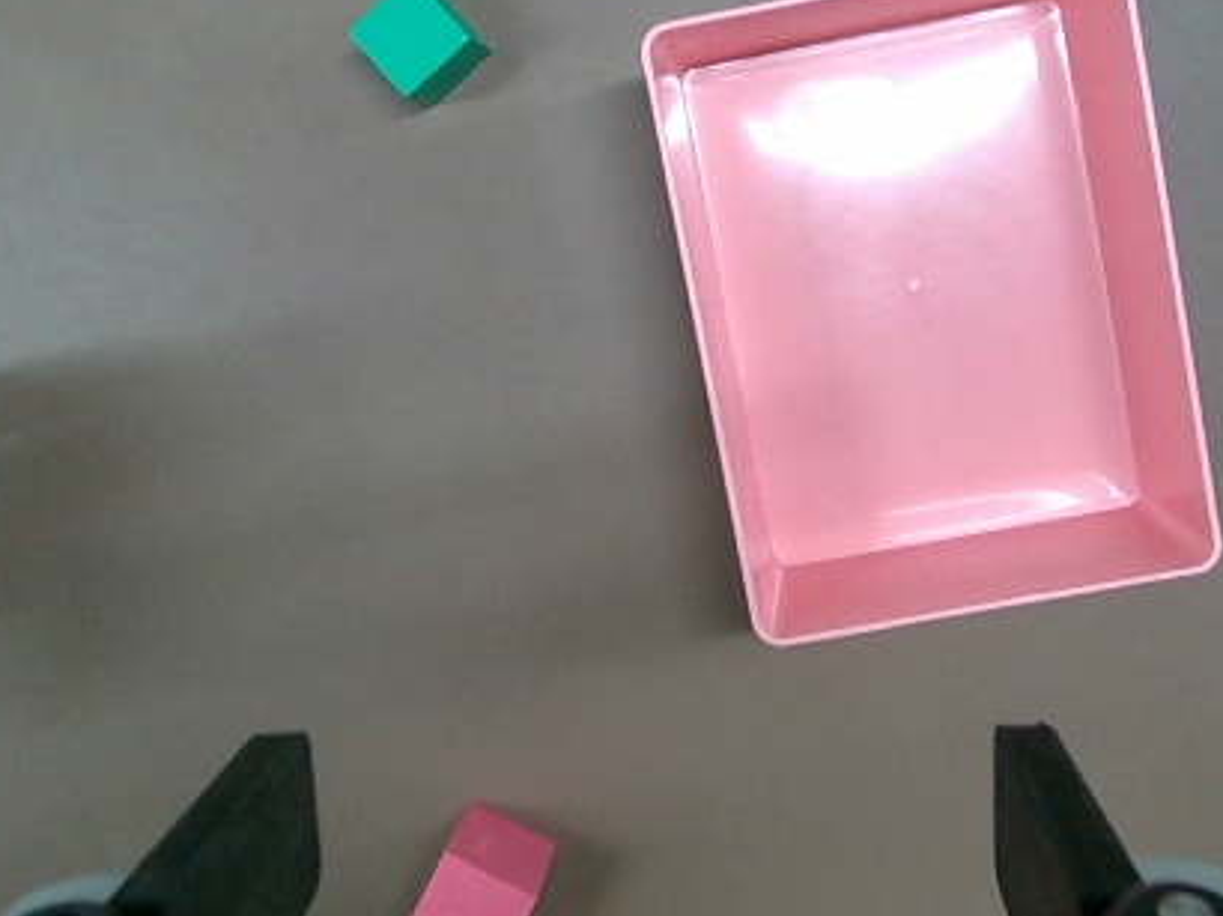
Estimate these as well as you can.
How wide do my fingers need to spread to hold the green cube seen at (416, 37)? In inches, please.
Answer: Somewhere near 2.2 inches.
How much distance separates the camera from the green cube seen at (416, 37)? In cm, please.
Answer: It's about 61.9 centimetres away.
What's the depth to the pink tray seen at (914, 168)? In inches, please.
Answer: Close to 26.1 inches.
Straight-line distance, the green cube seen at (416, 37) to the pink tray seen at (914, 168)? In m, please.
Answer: 0.285 metres
